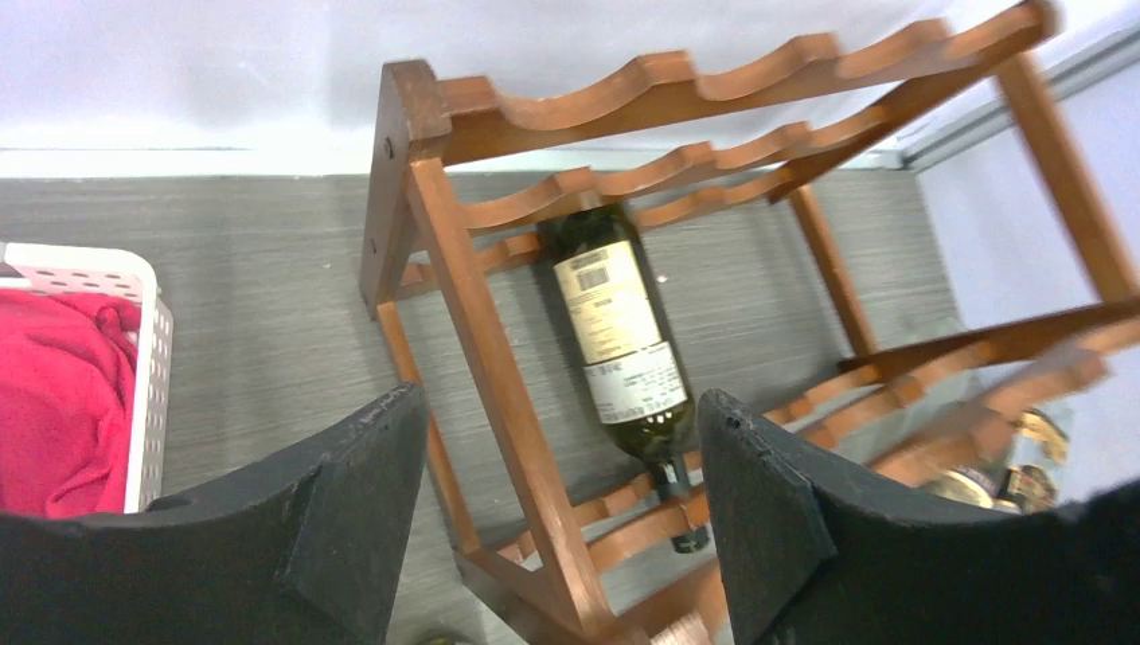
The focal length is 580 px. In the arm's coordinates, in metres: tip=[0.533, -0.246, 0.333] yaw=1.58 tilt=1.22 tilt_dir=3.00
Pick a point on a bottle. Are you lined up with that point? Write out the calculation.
Bottle: pixel (620, 337)
Spot straight below the gripper: (506, 422)
Offset right in the picture ≈ 0.128 m
Offset up in the picture ≈ 0.091 m
Picture right, in the arm's axes = (cos(yaw), sin(yaw)) = (cos(1.58), sin(1.58)) = (-0.009, 1.000)
Picture up, in the arm's axes = (-sin(yaw), cos(yaw)) = (-1.000, -0.009)
Move = offset right × picture right + offset up × picture up = 0.128 × (-0.009, 1.000) + 0.091 × (-1.000, -0.009) = (-0.092, 0.127) m
New position = tip + move = (0.533, -0.246) + (-0.092, 0.127) = (0.441, -0.119) m
Distance to move = √((-0.092)² + 0.127²) = 0.157 m
Lined up (within 0.02 m)? 0.157 ≥ 0.02, so no
